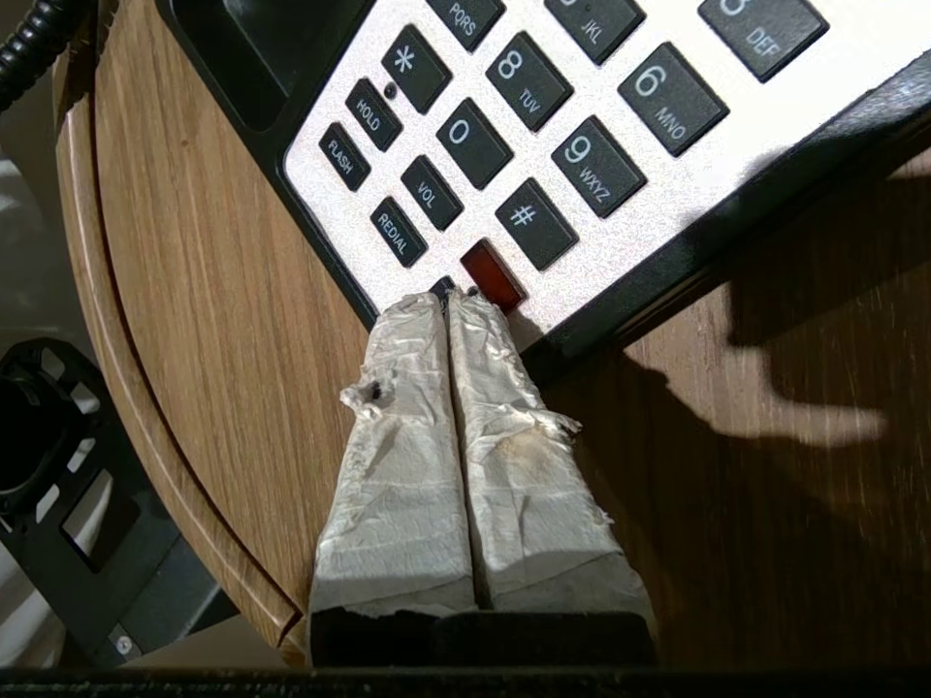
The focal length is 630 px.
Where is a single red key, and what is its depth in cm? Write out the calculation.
Position in the image: (492, 274)
Endpoints: (472, 248), (514, 309)
Size in the image = √((514 - 472)² + (309 - 248)²) = 74 px
True size ≈ 1.5 cm
Depth = focal length · true size / size in the image = 630 · 1.5 / 74 = 12.8 cm
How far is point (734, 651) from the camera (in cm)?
14.7
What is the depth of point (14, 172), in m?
0.45
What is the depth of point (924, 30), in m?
0.08
